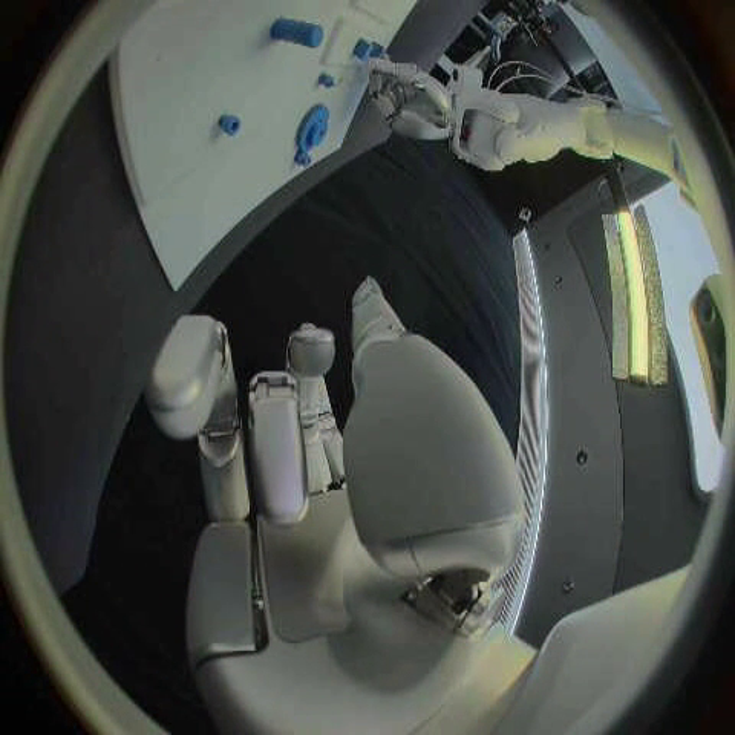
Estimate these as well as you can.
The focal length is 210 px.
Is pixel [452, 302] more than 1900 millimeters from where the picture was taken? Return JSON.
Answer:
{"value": false}
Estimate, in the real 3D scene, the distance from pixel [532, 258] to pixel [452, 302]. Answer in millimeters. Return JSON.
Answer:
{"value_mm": 1810}
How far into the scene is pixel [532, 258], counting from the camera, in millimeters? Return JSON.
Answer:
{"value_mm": 1765}
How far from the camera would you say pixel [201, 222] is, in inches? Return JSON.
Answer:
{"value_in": 6.4}
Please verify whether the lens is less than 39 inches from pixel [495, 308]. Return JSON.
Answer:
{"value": false}
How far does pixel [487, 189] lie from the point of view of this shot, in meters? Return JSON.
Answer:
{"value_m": 1.879}
